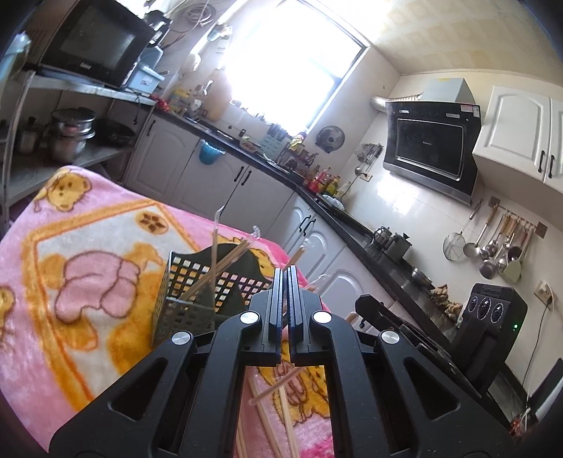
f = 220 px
### The surface at (114, 178) and the surface at (371, 53): distance in m? A rough figure will do. Format: JSON
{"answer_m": 2.9}

### Need depth of the surface at (371, 53) from the camera. Report lengths in m. A rough figure will do. Format: JSON
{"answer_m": 1.8}

### Compute the depth of the surface at (309, 154) in camera coordinates. Report lengths in m. A rough figure will do. Format: JSON
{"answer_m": 2.1}

### Which has the lower depth value, the surface at (122, 143) or the surface at (194, 204)? Format: JSON
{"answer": "surface at (122, 143)"}

### From this vantage point, how far off is the surface at (330, 224) in m? A rough figure will do. Format: JSON
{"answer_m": 1.1}

### how far away is the surface at (288, 119) from the camera in this shot
Report lengths in m. A rough figure will do. Format: JSON
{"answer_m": 2.1}

### Based on this photo, what's the distance between the surface at (194, 204) and the surface at (330, 224) in m? A rough figure will do. Format: JSON
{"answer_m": 1.0}

